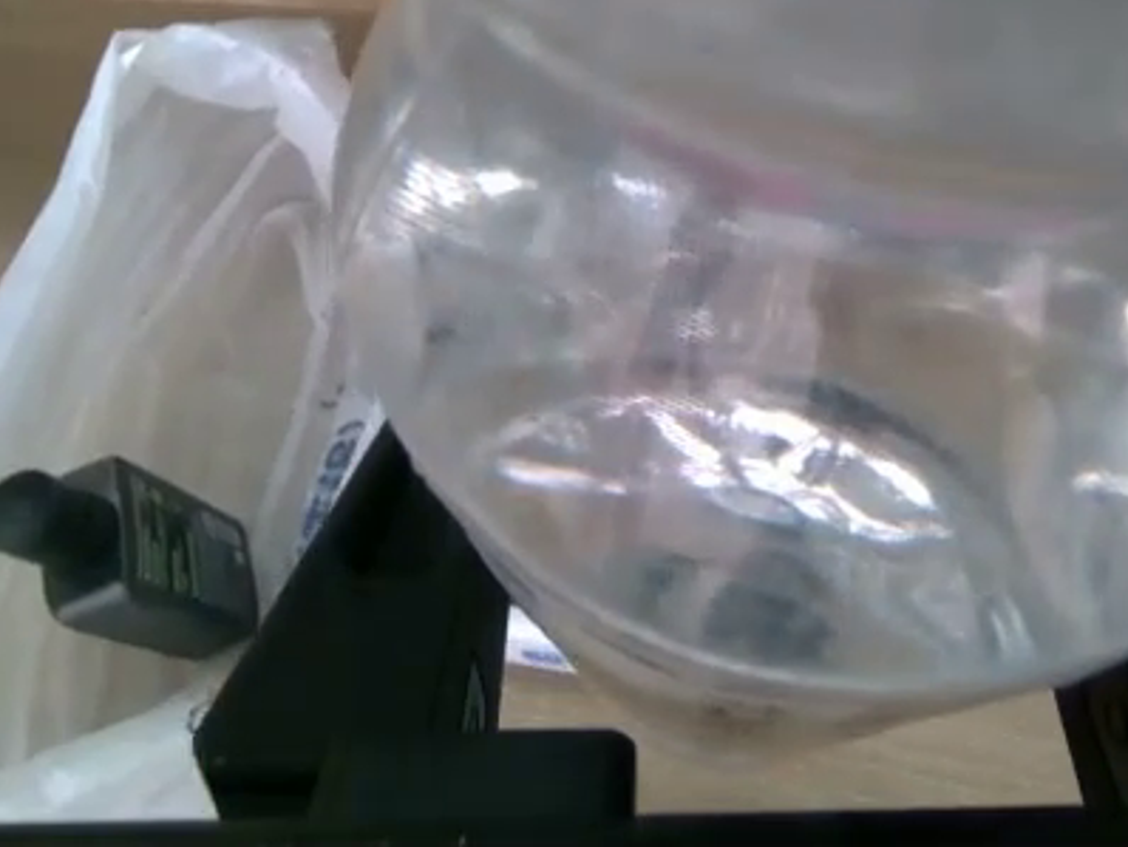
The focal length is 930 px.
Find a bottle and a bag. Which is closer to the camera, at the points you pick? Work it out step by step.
Bottle: pixel (137, 550), depth: about 36.9 cm
Bag: pixel (148, 355), depth: about 48.7 cm
Compare the depths: 36.9 < 48.7
Answer: bottle
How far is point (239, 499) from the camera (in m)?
0.472
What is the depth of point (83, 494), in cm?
35.5
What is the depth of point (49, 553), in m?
0.344
